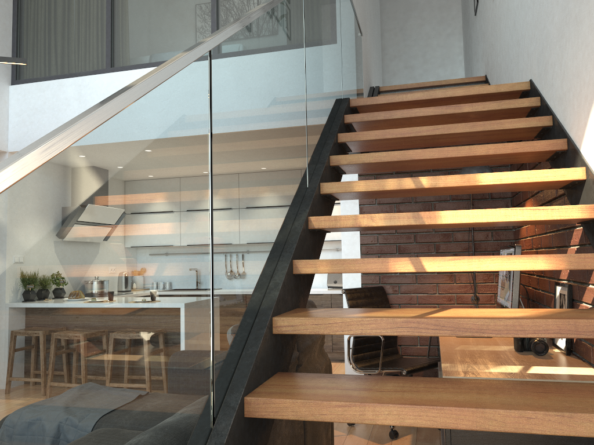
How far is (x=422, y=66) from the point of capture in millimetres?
8359

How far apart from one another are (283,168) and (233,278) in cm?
65

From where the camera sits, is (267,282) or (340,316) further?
(267,282)

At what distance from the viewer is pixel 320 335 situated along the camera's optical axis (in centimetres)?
280

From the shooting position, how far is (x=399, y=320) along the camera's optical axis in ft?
4.84

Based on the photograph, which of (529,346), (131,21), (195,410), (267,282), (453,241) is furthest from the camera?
(131,21)

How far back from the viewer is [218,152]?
4.36ft

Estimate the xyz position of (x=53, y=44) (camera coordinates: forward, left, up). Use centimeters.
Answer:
(531, 252, 184)

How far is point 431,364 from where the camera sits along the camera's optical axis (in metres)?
3.61

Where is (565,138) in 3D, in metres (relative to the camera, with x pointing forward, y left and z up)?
(2.36, -1.23, 0.39)

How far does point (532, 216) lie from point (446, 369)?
73cm

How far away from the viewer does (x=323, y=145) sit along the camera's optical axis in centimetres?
269

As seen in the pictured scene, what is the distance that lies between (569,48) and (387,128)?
1188 mm

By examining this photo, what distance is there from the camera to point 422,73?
8.35 m

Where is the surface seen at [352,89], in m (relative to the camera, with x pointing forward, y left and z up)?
(3.87, -0.42, 1.00)

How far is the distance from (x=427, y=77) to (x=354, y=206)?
4828 mm

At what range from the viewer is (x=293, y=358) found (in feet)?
7.32

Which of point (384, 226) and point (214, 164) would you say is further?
point (384, 226)

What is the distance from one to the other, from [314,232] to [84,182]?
145 centimetres

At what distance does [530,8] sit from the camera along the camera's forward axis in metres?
3.03

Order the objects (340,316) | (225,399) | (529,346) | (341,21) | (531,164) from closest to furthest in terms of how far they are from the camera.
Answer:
1. (225,399)
2. (340,316)
3. (529,346)
4. (531,164)
5. (341,21)

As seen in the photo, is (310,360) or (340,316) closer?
(340,316)

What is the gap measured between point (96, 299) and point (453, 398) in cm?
88
